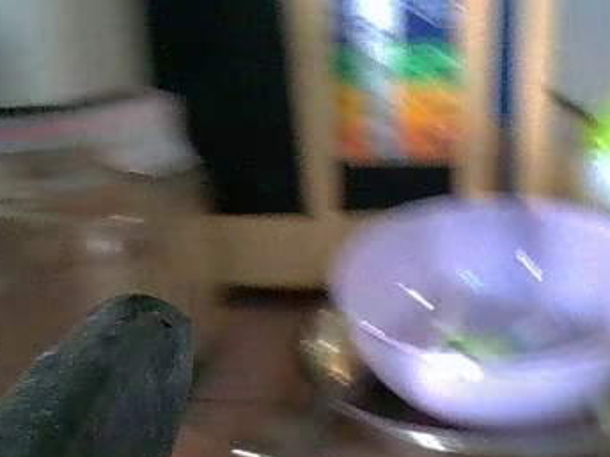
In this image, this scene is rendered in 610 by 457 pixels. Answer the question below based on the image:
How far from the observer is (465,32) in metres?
0.377

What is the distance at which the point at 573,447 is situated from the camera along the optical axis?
10.44 inches

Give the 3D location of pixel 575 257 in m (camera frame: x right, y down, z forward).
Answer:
(0.134, 0.014, 0.345)

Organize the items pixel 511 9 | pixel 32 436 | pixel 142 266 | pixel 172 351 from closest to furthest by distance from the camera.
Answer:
pixel 32 436 → pixel 172 351 → pixel 142 266 → pixel 511 9

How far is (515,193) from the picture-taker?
0.397 m

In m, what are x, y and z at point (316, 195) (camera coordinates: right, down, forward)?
(0.007, -0.018, 0.414)

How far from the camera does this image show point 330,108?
15.74 inches

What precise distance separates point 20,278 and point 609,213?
0.341 m

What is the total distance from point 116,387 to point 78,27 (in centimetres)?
26.3

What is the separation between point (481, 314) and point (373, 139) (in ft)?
0.393

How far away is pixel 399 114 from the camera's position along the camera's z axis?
1.292 feet

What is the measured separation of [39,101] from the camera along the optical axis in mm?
291

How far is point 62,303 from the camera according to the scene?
30.7 cm

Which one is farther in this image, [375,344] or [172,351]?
[375,344]

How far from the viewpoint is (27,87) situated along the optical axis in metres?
0.287

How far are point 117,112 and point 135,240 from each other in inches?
2.16

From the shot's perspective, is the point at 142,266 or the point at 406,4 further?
the point at 406,4

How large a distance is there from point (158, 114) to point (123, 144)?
3.4 centimetres

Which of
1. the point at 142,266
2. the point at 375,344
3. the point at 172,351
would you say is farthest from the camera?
the point at 142,266

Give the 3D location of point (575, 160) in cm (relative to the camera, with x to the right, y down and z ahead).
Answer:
(17.5, -4.4, 45.3)

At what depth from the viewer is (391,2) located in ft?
1.245

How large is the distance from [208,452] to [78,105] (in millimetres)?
158
